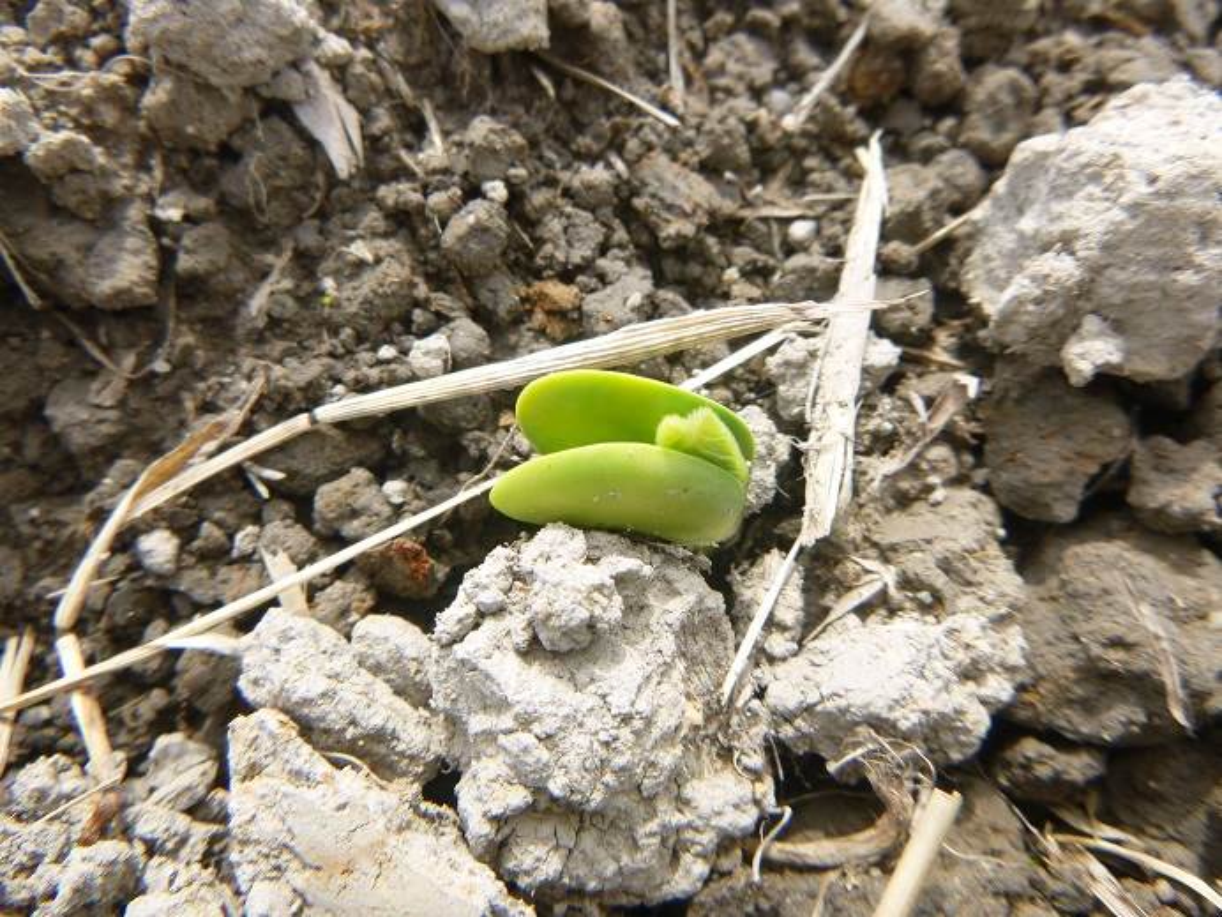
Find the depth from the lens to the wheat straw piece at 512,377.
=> 10.4 cm.
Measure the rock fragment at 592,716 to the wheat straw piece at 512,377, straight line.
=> 3.7 cm.
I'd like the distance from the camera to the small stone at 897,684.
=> 8.9 cm.
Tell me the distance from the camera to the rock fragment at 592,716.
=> 8.4 cm.
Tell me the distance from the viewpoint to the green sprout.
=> 8.5 cm.
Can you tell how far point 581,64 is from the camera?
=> 11.6 cm.
